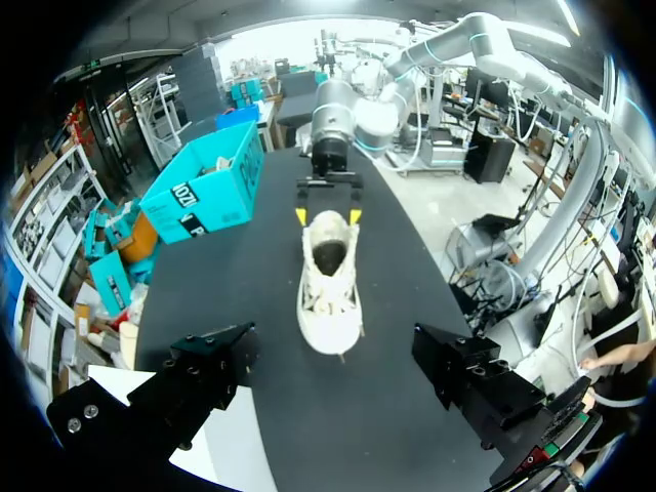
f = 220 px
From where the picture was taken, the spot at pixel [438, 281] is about 37 centimeters away.
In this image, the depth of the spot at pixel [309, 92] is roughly 182 centimeters.
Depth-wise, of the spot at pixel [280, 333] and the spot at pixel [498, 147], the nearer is the spot at pixel [280, 333].
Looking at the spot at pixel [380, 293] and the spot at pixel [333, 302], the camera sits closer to the spot at pixel [333, 302].
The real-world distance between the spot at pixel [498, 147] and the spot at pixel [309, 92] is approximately 199 centimeters.
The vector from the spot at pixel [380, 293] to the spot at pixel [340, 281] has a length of 11 centimeters.
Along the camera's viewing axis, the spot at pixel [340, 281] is 29 centimeters out.
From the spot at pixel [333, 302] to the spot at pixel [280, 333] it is 12 centimeters.
